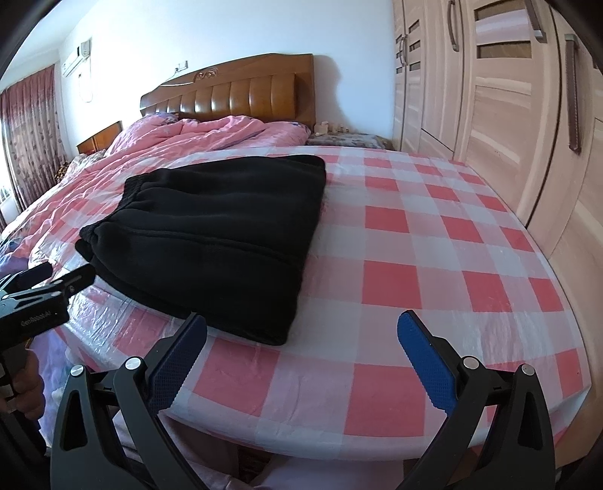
<question>Does the spot at pixel (492,178) or the spot at pixel (167,115) sit farther from the camera?</question>
<answer>The spot at pixel (167,115)</answer>
<question>Between the spot at pixel (167,115) and the spot at pixel (492,178), how far is it?</question>
<answer>217.3 centimetres</answer>
<question>Tell me the distance from the viewpoint to the spot at pixel (344,110).</question>
<answer>158.5 centimetres</answer>
<question>Please report the distance between the lens and the spot at pixel (257,364).</question>
<answer>15.0 centimetres</answer>
<question>Out of the spot at pixel (497,297) and the spot at pixel (236,84), which is closer in?</question>
<answer>The spot at pixel (497,297)</answer>
<question>What is the Euclidean distance between the spot at pixel (257,364) and the spot at pixel (434,416)?</question>
<answer>13.1 centimetres</answer>
